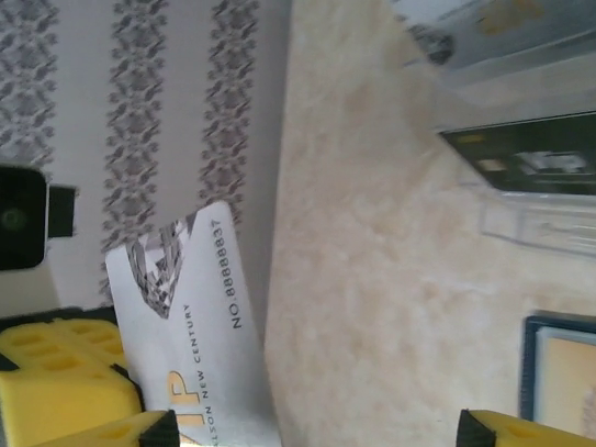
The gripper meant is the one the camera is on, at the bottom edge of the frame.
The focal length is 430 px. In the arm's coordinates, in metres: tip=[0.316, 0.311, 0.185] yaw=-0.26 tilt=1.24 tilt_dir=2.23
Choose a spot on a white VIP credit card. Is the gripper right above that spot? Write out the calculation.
White VIP credit card: at (192, 348)
Where the gripper would land: (319, 431)
Error right in the picture: about -0.022 m
Error up in the picture: about 0.017 m
Picture right, in the arm's axes = (cos(yaw), sin(yaw)) = (cos(-0.26), sin(-0.26)) = (0.966, -0.257)
Picture up, in the arm's axes = (-sin(yaw), cos(yaw)) = (0.257, 0.966)
Move = error right * picture right + error up * picture up = -0.022 * (0.966, -0.257) + 0.017 * (0.257, 0.966) = (-0.017, 0.022) m
Target = tip + move = (0.316, 0.311) + (-0.017, 0.022) = (0.299, 0.333) m
Distance to move = sqrt((-0.017)^2 + 0.022^2) = 0.028 m
Lined up (within 0.02 m)? 0.028 >= 0.02, so no
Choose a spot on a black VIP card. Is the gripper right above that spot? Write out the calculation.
Black VIP card: at (593, 154)
Where the gripper would land: (319, 431)
Error right in the picture: about -0.006 m, ignoring height (the point only appears right of the landing spot because of the viewpoint)
Error up in the picture: about 0.086 m
Picture right, in the arm's axes = (cos(yaw), sin(yaw)) = (cos(-0.26), sin(-0.26)) = (0.966, -0.257)
Picture up, in the arm's axes = (-sin(yaw), cos(yaw)) = (0.257, 0.966)
Move = error right * picture right + error up * picture up = -0.006 * (0.966, -0.257) + 0.086 * (0.257, 0.966) = (0.016, 0.085) m
Target = tip + move = (0.316, 0.311) + (0.016, 0.085) = (0.332, 0.396) m
Distance to move = sqrt(0.016^2 + 0.085^2) = 0.086 m
Lined up (within 0.02 m)? 0.086 >= 0.02, so no
